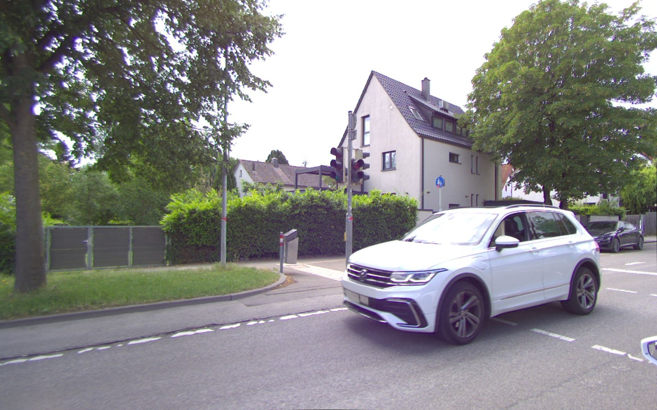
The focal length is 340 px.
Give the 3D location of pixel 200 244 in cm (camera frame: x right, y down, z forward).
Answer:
(-527, 142, 1363)

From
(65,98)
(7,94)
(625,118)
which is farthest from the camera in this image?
(625,118)

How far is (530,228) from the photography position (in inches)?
220

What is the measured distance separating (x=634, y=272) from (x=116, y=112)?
13.2 m

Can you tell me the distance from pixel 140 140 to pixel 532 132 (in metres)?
21.9

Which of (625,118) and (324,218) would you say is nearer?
(324,218)

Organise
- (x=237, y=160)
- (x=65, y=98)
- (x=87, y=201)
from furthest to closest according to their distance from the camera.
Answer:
(x=237, y=160)
(x=87, y=201)
(x=65, y=98)

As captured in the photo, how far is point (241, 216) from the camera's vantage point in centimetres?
1359

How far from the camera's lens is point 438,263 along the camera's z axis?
437 cm

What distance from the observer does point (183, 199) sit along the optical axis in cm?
1411

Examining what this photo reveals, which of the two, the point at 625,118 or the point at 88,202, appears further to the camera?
the point at 88,202

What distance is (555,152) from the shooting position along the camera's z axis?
2066 centimetres

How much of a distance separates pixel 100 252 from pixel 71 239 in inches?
38.0

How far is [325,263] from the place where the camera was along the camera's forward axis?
34.4ft

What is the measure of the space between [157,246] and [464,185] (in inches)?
794

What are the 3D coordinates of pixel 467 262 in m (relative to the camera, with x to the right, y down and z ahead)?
(1.72, 0.67, 4.24)

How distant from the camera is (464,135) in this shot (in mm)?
26003

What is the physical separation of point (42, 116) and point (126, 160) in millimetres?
1717

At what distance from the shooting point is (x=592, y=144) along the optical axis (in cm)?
2261

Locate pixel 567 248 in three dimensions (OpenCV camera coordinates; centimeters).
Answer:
(353, 59, 504)

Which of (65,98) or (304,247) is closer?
(65,98)

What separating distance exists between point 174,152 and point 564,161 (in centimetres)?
2027

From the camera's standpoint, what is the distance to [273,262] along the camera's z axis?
1079 centimetres
